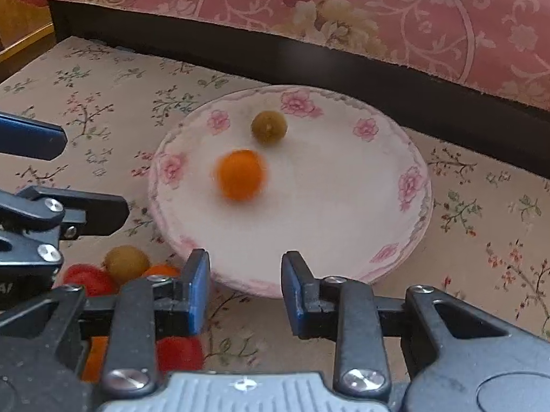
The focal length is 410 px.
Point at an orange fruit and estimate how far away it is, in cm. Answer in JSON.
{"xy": [242, 168], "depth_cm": 25.2}
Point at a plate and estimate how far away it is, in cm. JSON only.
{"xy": [347, 192], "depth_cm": 27.0}
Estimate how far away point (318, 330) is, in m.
0.096
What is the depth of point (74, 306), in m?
0.080
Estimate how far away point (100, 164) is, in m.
0.304
